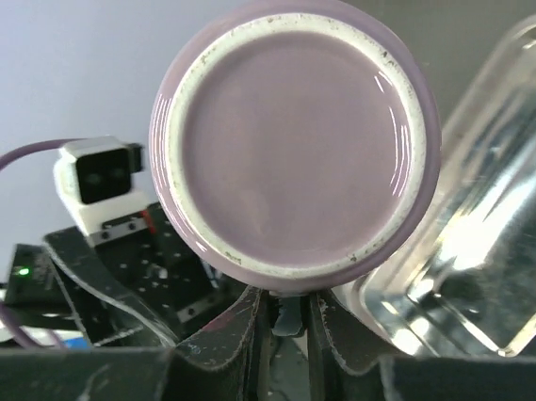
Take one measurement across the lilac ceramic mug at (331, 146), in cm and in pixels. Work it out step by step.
Real size ≈ 7.7 cm
Opposite edges: (150, 146), (439, 146)
Size in pixels = 439 - 150 = 289 px
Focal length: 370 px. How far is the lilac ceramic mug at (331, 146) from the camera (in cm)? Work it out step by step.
Distance = focal length * real size / size in pixels = 370 * 7.7 / 289 = 9.9 cm
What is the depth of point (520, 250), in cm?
30.4
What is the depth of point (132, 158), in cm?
27.6
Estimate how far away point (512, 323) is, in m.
0.30
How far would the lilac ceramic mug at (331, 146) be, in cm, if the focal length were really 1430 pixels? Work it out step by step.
Distance = focal length * real size / size in pixels = 1430 * 7.7 / 289 = 38.1 cm
